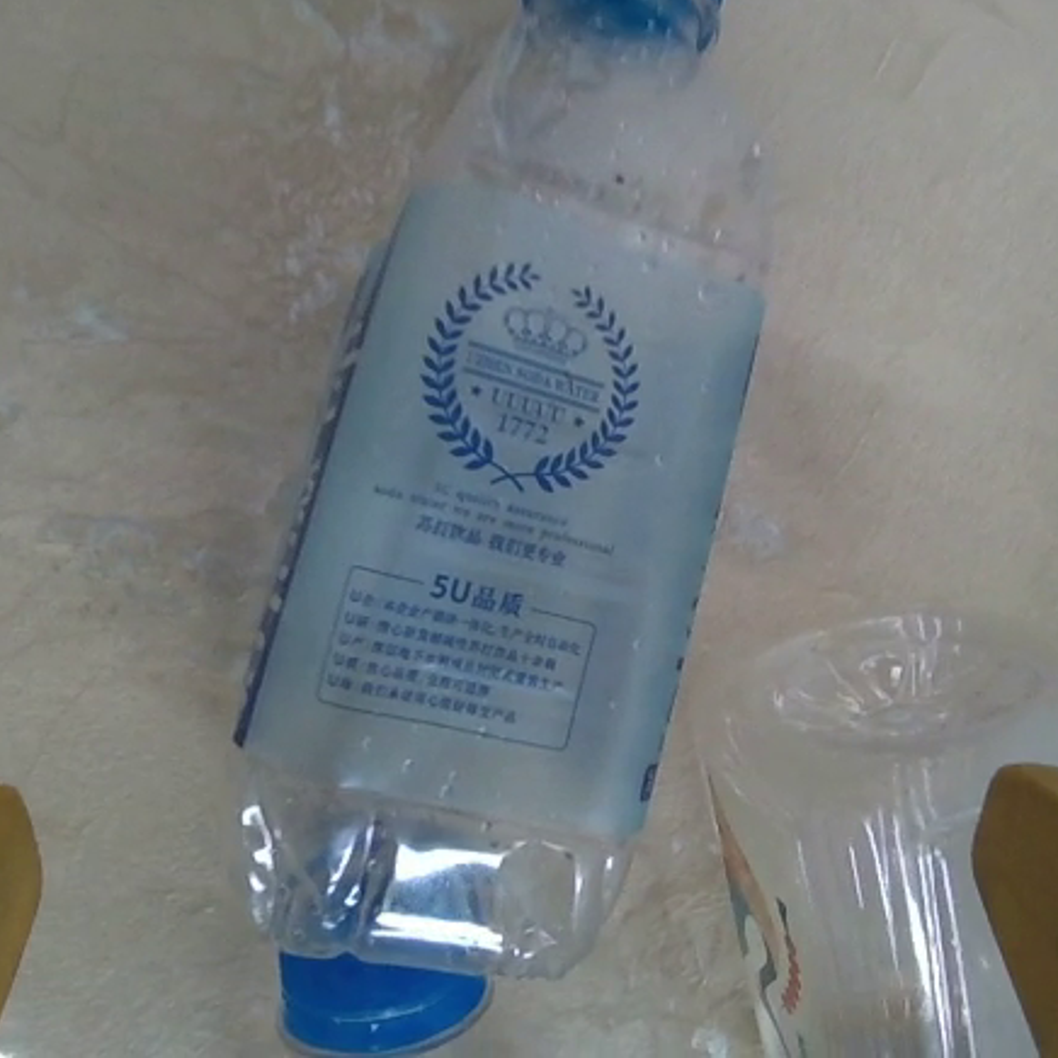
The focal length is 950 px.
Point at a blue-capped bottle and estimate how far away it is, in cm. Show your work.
Pixel: (479, 619)
Opposite edges: (322, 424), (714, 519)
Apparent span = √((714 − 322)² + (519 − 424)²) = 403 px
Physical span ≈ 5.4 cm
Distance = focal length × physical span ÷ apparent span = 950 × 5.4 ÷ 403 = 12.7 cm
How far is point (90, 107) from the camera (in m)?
0.156
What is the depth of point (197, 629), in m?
0.159
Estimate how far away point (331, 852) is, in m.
0.115
